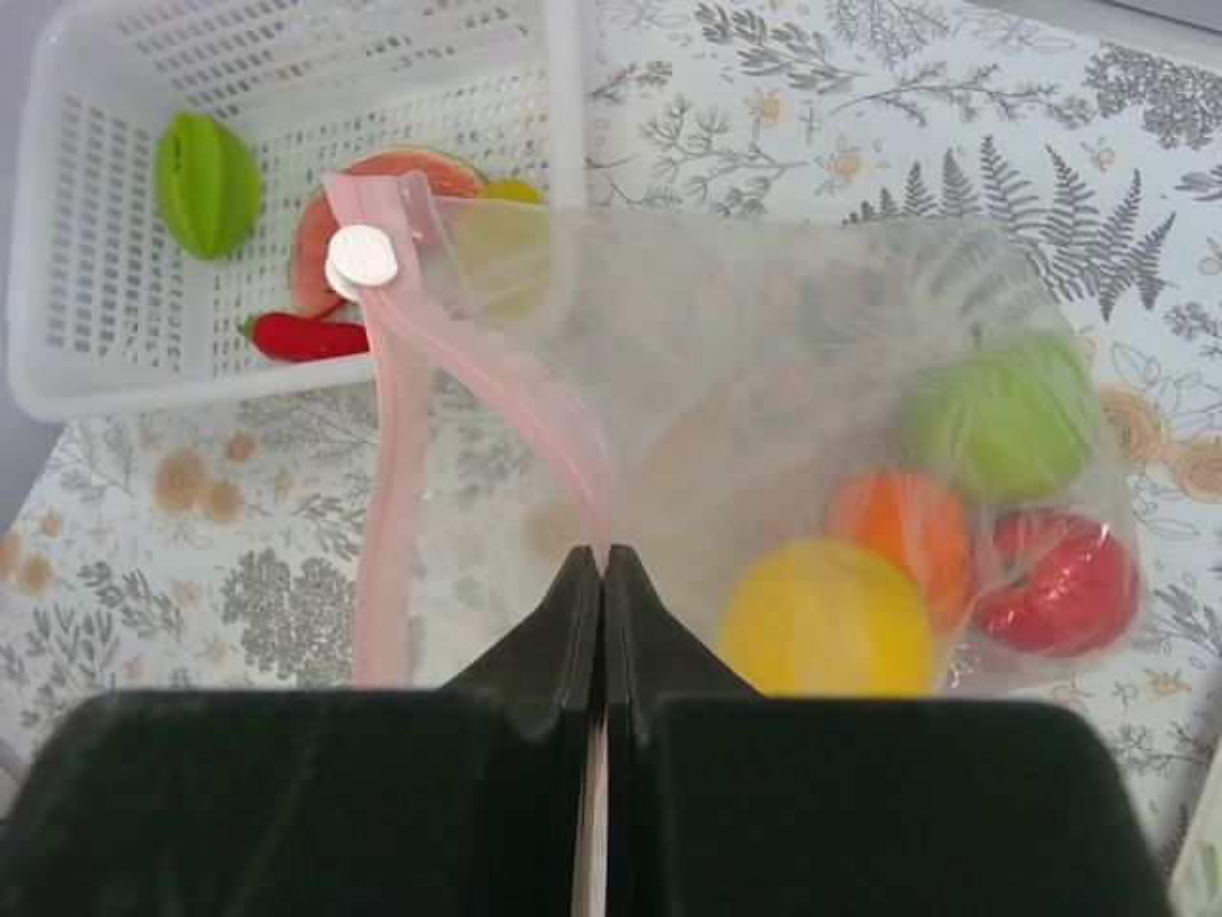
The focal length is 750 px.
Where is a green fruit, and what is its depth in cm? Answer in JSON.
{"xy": [1003, 421], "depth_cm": 32.5}
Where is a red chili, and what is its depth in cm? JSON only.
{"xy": [294, 339], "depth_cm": 45.6}
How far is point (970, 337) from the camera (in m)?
0.373
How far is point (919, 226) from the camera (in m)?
0.393
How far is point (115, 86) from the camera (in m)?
0.479
